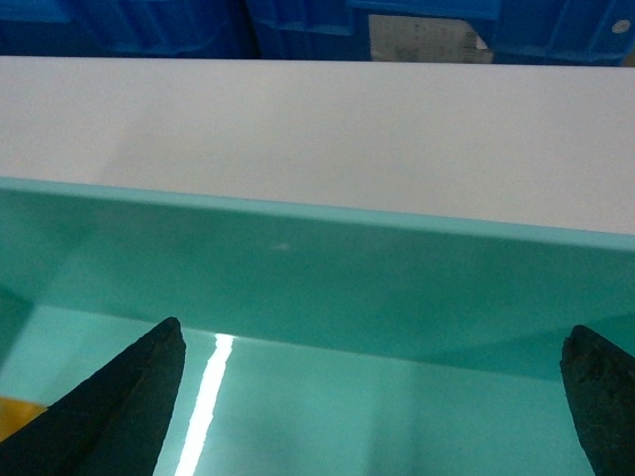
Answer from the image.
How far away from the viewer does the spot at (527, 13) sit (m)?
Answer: It's about 0.307m away.
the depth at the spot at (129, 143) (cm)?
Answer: Maybe 29.5cm.
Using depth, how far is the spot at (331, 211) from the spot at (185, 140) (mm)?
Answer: Approximately 197mm.
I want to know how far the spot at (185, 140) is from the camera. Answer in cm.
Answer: 29.1cm.
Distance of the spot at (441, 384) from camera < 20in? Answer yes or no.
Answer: Yes.
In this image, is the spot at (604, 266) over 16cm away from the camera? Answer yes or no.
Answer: No.
